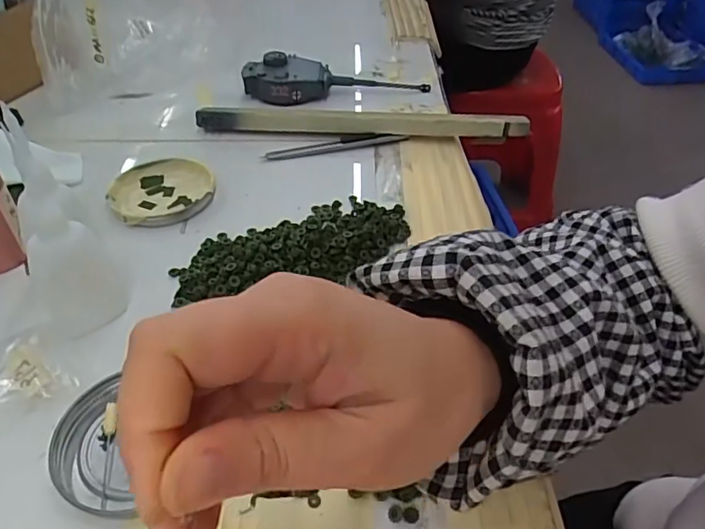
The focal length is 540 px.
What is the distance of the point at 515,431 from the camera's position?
0.181 m

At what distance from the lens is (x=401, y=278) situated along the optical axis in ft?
0.680

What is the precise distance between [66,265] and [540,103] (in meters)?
1.252

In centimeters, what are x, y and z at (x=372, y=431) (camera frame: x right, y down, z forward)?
(0.6, 4.6, 14.9)

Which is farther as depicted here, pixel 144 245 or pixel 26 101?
pixel 26 101

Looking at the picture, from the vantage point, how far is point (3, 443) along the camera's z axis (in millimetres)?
267

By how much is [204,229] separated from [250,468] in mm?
291

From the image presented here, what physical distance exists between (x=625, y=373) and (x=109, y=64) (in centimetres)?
55.1

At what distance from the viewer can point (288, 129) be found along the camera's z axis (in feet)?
1.636

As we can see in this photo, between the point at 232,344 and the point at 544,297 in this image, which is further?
the point at 544,297

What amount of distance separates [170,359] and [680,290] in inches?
10.63

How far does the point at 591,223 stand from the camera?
0.313 meters

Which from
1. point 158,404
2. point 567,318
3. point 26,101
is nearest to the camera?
point 158,404

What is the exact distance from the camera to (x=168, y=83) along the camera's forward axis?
23.66 inches

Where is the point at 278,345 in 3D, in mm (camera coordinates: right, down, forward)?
(-19, 21, 141)

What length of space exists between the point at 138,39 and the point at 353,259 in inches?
15.88

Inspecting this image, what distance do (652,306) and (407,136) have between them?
0.890 ft

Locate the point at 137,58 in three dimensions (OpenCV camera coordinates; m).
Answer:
(-0.230, -0.220, 0.583)

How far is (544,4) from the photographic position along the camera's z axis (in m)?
1.208

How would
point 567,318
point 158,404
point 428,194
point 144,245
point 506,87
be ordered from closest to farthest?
point 158,404 → point 567,318 → point 144,245 → point 428,194 → point 506,87

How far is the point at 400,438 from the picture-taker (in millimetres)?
151

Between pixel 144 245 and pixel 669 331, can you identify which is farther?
pixel 144 245

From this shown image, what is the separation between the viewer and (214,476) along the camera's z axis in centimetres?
12.6
